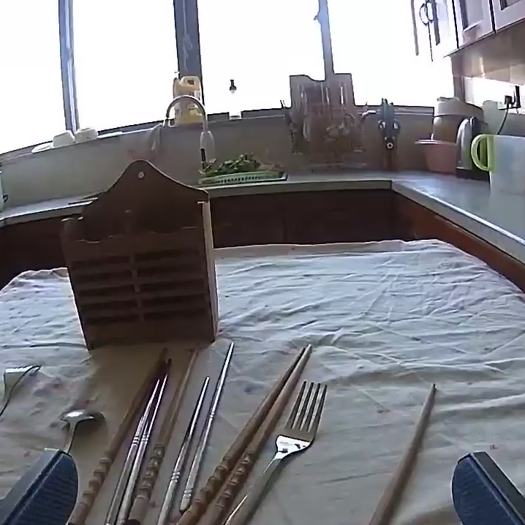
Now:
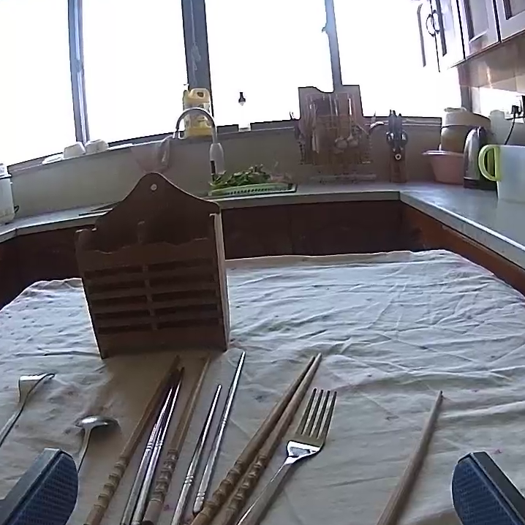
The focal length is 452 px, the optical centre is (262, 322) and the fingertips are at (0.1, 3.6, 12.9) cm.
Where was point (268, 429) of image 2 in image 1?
[257, 423]
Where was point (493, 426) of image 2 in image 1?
[488, 421]
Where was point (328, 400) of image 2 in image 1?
[318, 393]
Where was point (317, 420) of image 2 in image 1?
[307, 414]
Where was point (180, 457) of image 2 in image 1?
[167, 452]
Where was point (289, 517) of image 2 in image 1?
[279, 515]
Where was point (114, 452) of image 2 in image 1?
[99, 447]
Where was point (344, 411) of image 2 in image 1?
[335, 404]
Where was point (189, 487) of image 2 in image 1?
[176, 483]
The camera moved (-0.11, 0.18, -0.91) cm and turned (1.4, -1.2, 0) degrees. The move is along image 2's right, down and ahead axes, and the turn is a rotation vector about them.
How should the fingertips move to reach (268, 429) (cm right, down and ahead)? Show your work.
In image 1: (257, 423)
Lens distortion: small
Without the rotation = (257, 423) rotated by (-1.4, 1.2, 0) degrees = (266, 435)
Parallax in y = 435 - 429 = 6 px, too small to triangulate
Depth by eye ≈ 32.2 cm
Right of the camera = (x - centre x) × depth / focal length = (268 - 262) × 32.2 / 452 = 0.4 cm
Down from the camera = (y - centre y) × depth / focal length = (429 - 322) × 32.2 / 452 = 7.6 cm
Offset = (right, down, depth) - fingertips = (0.4, 7.6, 32.2) - (0.1, 3.6, 12.9) = (0.3, 4.0, 19.3) cm
If I closed now, would that point be between the fingertips? no
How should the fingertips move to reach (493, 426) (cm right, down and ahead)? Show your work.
In image 1: (488, 421)
Lens distortion: too large to triangulate
Depth by eye ≈ 29.2 cm
Right of the camera ≈ 16.9 cm
Down from the camera ≈ 7.6 cm
Offset = (right, down, depth) - fingertips = (16.9, 7.6, 29.2) - (0.1, 3.6, 12.9) = (16.8, 4.0, 16.3) cm
If I closed now, would that point be between the fingertips? no
